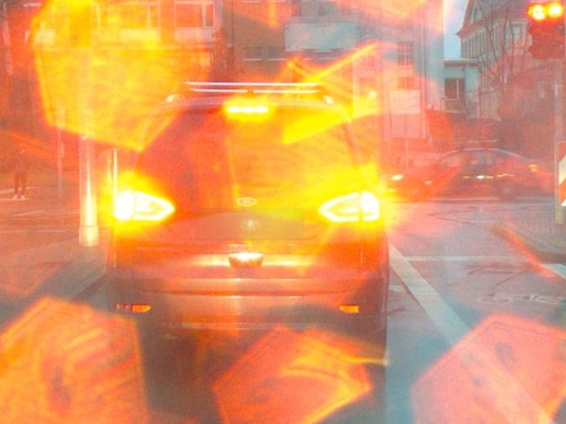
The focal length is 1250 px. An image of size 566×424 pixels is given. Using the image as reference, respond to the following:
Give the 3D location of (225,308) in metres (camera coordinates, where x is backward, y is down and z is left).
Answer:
(-7.54, 0.55, 0.34)

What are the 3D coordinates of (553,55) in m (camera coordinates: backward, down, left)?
(-15.19, -1.83, -3.33)

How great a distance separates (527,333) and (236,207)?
8.48m

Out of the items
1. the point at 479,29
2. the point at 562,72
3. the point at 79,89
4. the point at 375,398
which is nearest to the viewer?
the point at 375,398

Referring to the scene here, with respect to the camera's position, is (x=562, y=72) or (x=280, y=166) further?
(x=562, y=72)

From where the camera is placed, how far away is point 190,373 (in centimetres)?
753

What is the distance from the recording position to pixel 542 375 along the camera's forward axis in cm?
1519

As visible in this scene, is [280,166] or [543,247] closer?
[280,166]

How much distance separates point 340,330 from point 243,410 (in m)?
0.74

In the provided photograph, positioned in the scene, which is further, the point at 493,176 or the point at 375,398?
the point at 493,176

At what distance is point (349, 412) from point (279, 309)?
2.35 feet

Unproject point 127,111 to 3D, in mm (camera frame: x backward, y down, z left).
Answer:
(-15552, -1199, 1943)

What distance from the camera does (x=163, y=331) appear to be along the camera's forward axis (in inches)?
298

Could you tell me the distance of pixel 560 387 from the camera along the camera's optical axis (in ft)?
49.6

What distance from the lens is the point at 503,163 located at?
15336 mm

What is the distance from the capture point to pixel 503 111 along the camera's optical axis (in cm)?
1533

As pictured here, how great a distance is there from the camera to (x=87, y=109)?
67.5 meters

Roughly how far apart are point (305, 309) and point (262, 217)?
589 mm

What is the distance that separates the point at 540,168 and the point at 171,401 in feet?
29.0

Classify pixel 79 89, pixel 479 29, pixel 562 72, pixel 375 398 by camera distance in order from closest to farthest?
pixel 375 398 → pixel 562 72 → pixel 479 29 → pixel 79 89

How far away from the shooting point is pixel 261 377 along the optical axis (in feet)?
24.7

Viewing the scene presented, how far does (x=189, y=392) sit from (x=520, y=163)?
8709mm

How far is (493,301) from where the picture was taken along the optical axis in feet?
50.3
